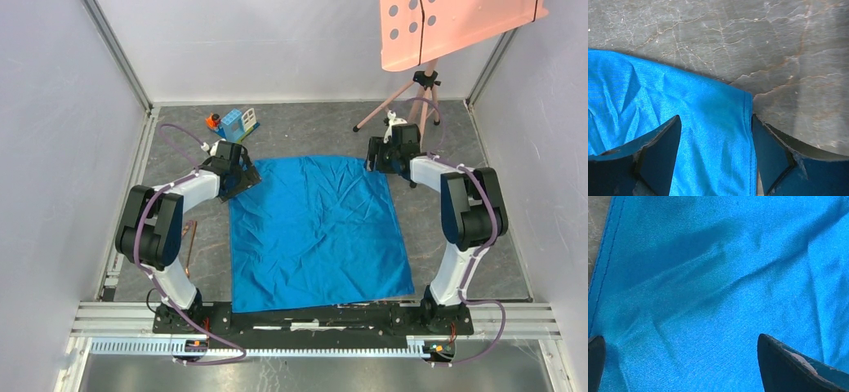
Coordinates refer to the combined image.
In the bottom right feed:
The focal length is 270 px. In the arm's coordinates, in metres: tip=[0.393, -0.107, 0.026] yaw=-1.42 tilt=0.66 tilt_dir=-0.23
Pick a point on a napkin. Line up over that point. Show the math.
Napkin: at (738, 271)
Going straight down, the gripper lands at: (672, 332)
Offset right in the image ≈ 0.041 m
Offset up in the image ≈ 0.035 m
Image right, in the arm's axes = (cos(yaw), sin(yaw)) = (cos(-1.42), sin(-1.42)) = (0.150, -0.989)
Image up, in the arm's axes = (-sin(yaw), cos(yaw)) = (0.989, 0.150)
Move = offset right × image right + offset up × image up = 0.041 × (0.150, -0.989) + 0.035 × (0.989, 0.150) = (0.041, -0.035) m
Goal = tip + move = (0.393, -0.107) + (0.041, -0.035) = (0.434, -0.142) m
Length of the move = √(0.041² + (-0.035)²) = 0.054 m
Lined up before moving (within 0.02 m)? 0.054 ≥ 0.02, so no
